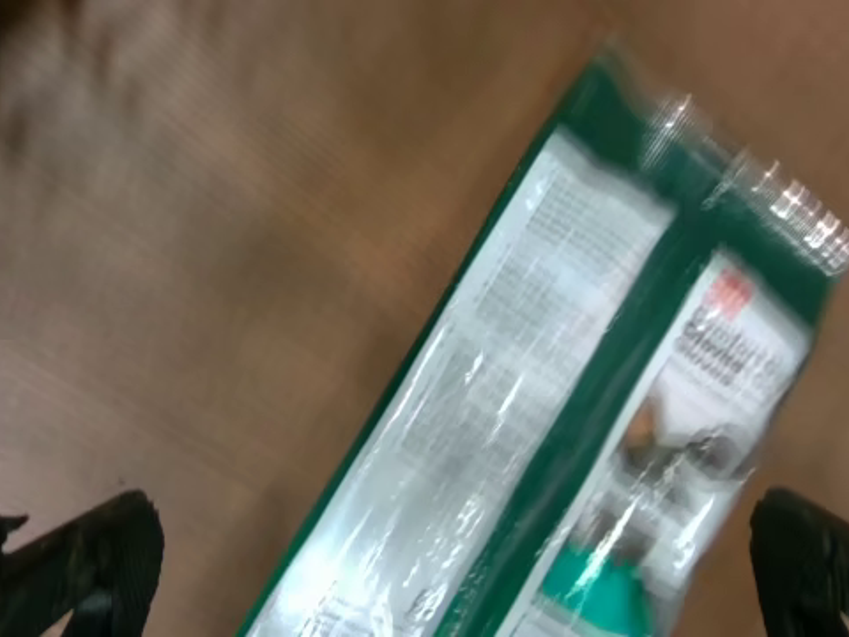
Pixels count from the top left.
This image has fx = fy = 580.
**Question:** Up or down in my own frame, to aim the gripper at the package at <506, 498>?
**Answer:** Down.

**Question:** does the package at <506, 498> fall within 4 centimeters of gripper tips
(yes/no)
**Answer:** No.

